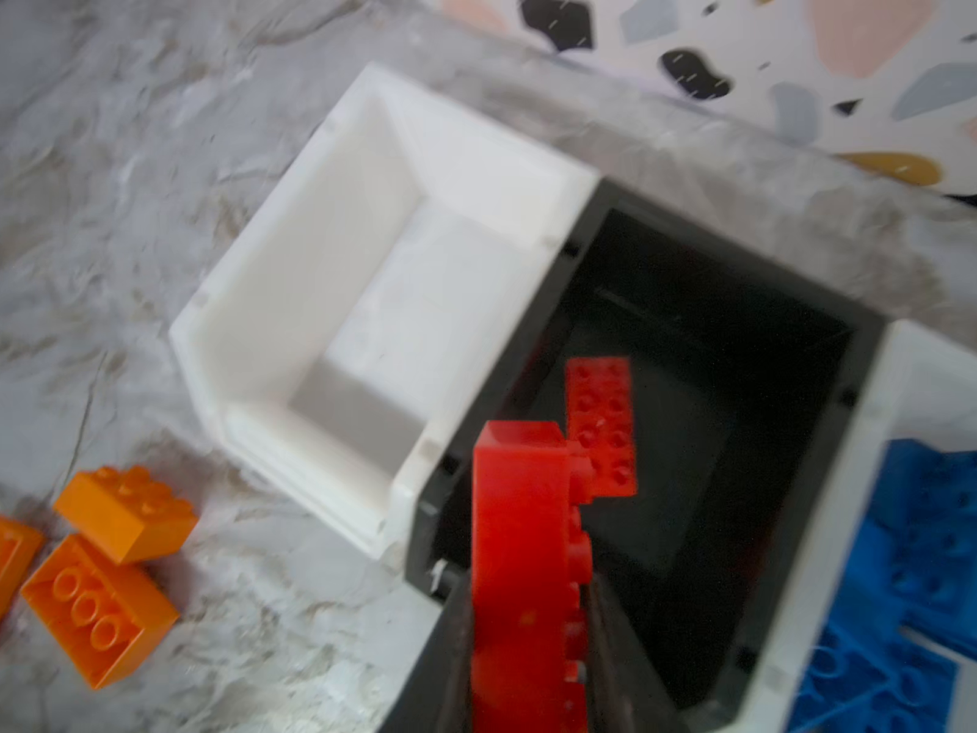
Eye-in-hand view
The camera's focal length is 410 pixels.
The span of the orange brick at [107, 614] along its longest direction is 68 millimeters.
